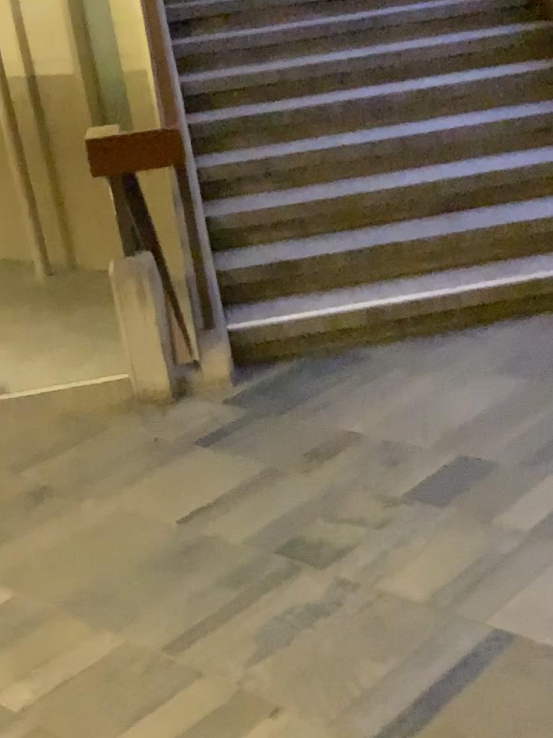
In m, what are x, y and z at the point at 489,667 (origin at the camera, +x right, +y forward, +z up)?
(0.44, 2.37, -0.62)

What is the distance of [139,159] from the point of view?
3994 mm

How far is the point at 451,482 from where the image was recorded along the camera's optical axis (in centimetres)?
320

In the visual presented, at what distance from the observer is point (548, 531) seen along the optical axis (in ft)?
9.39

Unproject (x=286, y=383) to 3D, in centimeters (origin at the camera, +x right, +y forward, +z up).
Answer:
(4, 417, -5)

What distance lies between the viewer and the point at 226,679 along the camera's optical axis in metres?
2.48

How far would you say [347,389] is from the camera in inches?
159

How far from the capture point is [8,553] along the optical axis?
320 centimetres

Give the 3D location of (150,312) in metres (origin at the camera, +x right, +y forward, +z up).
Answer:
(-0.45, 4.17, 0.20)

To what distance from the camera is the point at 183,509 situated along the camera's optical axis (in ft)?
10.8

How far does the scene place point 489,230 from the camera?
4714mm

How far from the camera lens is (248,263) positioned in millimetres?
4704

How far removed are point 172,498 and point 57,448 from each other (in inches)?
26.9
